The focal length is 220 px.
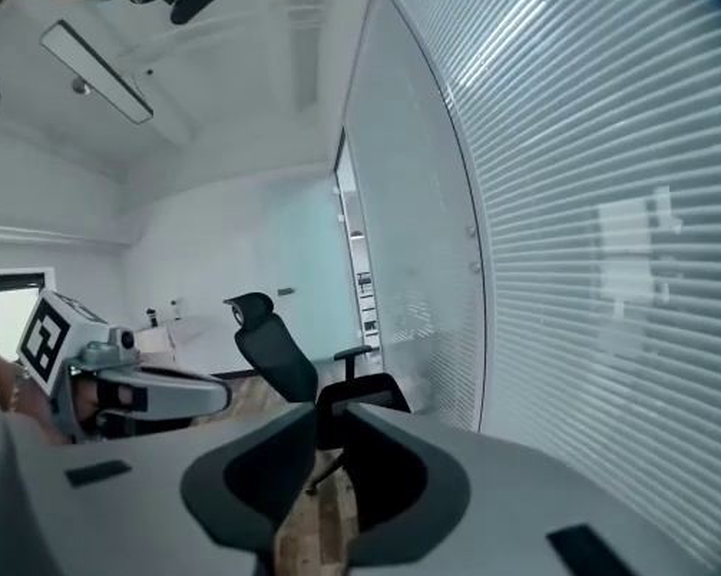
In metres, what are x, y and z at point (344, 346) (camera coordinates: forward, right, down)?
(2.606, -0.189, 0.720)

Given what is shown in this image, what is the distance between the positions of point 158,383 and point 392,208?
1.169 meters

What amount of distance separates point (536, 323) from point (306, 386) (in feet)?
3.288

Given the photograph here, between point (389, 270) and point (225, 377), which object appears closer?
point (389, 270)

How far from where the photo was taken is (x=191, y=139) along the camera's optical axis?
2.139 m

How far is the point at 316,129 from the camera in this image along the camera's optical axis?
2534 mm

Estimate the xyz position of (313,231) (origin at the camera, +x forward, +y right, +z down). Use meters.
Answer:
(2.513, -0.559, -0.686)

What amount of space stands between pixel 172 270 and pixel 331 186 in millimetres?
2299

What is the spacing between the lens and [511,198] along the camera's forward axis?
442mm

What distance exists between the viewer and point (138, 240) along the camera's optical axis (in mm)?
2025

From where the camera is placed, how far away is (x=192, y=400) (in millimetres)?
120

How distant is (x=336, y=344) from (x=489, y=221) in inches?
91.43

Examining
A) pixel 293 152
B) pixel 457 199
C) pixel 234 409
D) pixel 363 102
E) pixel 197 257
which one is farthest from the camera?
pixel 293 152

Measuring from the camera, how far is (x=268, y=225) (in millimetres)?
2408

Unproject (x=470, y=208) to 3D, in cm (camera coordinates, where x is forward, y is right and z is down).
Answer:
(58.4, 32.1, -23.1)

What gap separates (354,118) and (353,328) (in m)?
2.149

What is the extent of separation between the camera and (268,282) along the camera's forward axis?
2411mm

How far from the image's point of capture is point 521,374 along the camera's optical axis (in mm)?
468

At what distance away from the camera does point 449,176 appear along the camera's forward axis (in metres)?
0.643

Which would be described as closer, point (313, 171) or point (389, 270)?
point (389, 270)

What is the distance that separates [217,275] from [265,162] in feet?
5.157

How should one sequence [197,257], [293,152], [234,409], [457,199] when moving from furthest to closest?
[293,152]
[197,257]
[234,409]
[457,199]
